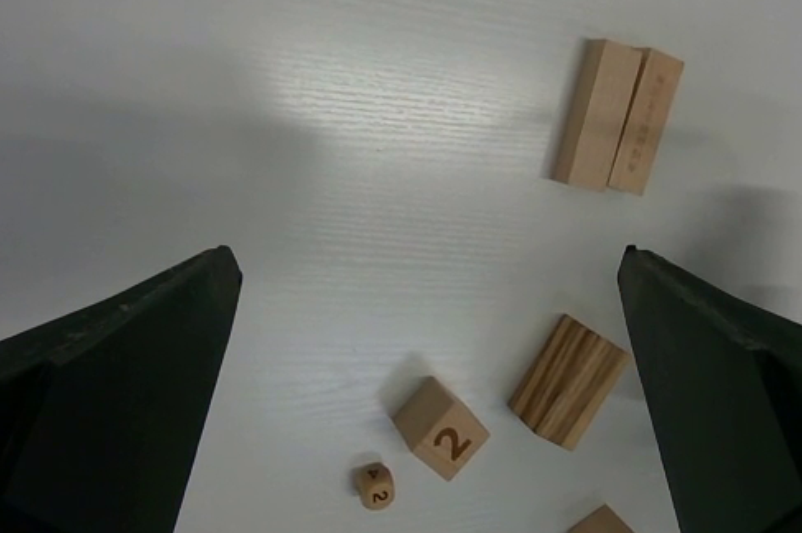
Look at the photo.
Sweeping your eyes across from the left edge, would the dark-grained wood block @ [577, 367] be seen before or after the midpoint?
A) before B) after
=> B
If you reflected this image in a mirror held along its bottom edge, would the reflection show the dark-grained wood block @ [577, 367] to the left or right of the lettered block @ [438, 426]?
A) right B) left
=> A
